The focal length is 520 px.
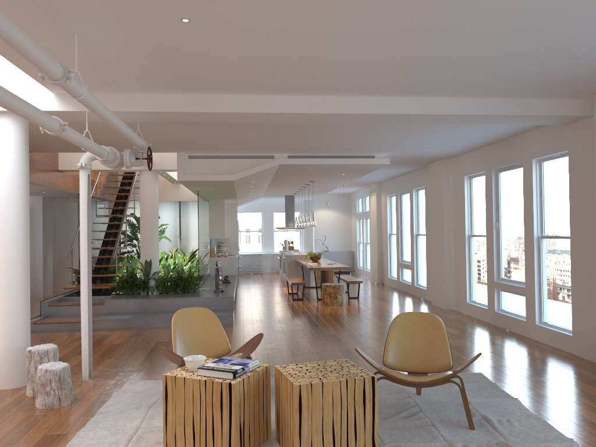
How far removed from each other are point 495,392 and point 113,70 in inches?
168

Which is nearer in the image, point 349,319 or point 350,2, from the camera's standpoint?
point 350,2

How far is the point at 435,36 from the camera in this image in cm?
360

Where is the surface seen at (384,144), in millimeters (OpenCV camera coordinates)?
(1275, -1163, 7612)

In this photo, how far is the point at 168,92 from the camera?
4.93 m

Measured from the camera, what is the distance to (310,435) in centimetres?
315

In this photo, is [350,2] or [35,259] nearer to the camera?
[350,2]

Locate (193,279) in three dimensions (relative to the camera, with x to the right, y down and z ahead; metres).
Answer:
(-1.89, 1.01, 9.34)

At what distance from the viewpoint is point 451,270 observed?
930 centimetres

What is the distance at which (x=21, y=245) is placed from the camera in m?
4.97

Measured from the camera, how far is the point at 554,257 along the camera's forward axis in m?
6.36

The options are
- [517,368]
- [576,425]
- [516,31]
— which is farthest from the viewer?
[517,368]

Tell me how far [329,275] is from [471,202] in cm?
525

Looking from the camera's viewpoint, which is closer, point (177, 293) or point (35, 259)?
point (177, 293)

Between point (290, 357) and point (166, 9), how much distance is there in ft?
13.4

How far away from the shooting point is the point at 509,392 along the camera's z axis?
4.55 meters

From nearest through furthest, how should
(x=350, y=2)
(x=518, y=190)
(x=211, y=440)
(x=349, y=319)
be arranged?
(x=350, y=2) → (x=211, y=440) → (x=518, y=190) → (x=349, y=319)

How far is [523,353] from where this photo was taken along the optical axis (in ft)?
19.6

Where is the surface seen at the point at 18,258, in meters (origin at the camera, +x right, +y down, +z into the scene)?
(-2.67, 0.33, 4.95)

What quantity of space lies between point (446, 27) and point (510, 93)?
2.06 m

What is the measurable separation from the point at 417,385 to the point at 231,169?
5281 mm

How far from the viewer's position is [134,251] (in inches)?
479

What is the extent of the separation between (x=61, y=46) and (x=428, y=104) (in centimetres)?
341
